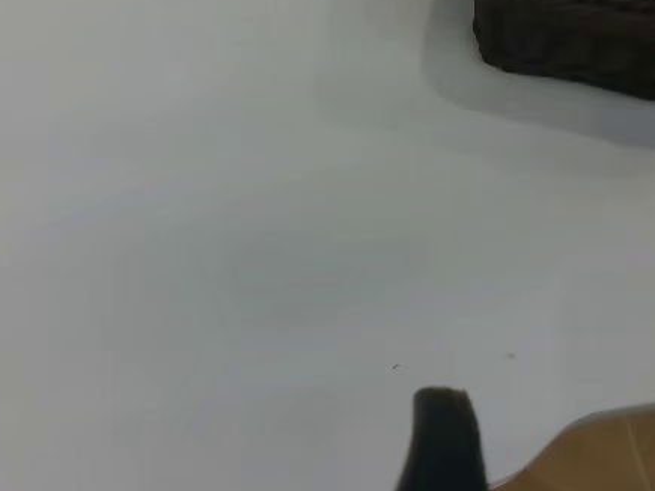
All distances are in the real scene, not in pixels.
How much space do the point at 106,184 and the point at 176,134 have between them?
4.9 centimetres

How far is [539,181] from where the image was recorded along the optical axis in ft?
1.68

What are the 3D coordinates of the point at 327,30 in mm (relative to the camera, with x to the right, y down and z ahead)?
(0, -129, 552)

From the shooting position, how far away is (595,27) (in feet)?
1.45

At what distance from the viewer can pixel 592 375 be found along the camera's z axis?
46.8cm

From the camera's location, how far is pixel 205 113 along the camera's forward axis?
532 millimetres

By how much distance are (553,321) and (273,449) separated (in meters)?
0.16

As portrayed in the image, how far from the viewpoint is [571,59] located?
50.1cm

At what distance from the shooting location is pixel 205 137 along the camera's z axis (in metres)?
0.53

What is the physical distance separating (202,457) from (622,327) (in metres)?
0.22

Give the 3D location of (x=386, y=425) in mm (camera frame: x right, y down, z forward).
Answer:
(29, 90, 461)

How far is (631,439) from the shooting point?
1.18 meters

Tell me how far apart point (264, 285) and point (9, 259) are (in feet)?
0.45

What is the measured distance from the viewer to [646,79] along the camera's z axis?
0.50 meters

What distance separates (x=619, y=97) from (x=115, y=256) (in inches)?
11.74

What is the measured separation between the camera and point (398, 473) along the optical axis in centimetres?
45.2

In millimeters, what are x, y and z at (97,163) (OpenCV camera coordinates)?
(-129, -46, 521)
